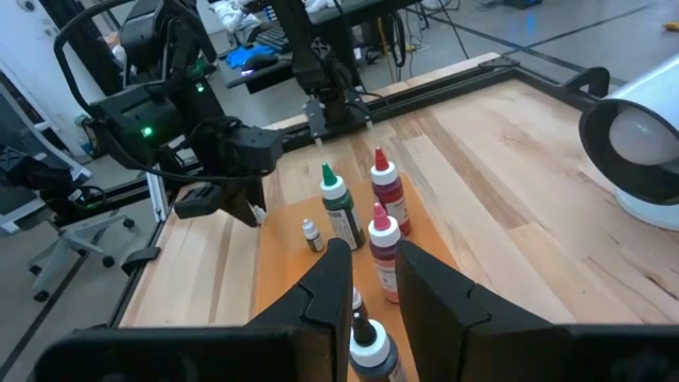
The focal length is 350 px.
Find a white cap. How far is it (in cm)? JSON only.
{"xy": [385, 238], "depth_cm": 30.4}
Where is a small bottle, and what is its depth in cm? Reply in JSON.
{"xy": [337, 201], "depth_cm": 39.0}
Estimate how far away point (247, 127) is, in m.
0.44
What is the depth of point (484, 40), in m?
3.49
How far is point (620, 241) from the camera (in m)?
0.34
